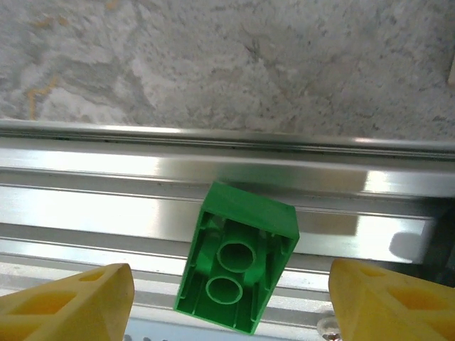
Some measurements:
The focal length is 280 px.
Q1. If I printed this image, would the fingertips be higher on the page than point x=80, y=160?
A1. no

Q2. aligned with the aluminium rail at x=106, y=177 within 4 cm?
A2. no

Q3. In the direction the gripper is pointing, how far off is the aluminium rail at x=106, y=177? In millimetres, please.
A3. 32 mm

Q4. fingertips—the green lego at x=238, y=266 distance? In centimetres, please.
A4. 0.9 cm

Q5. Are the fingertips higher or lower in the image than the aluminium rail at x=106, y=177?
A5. lower

